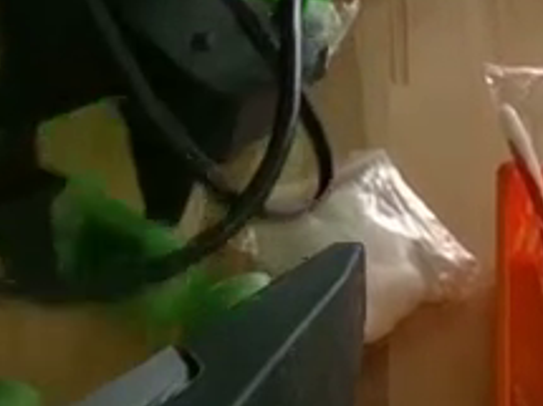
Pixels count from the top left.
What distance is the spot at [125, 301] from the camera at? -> 14 inches
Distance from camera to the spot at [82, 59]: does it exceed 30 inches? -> No
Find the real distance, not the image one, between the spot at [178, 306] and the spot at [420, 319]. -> 4 inches
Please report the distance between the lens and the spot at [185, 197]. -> 14 inches
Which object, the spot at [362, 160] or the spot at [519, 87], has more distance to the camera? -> The spot at [362, 160]
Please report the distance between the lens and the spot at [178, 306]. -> 14 inches
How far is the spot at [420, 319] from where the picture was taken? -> 15 inches
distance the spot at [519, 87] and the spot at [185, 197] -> 6 inches
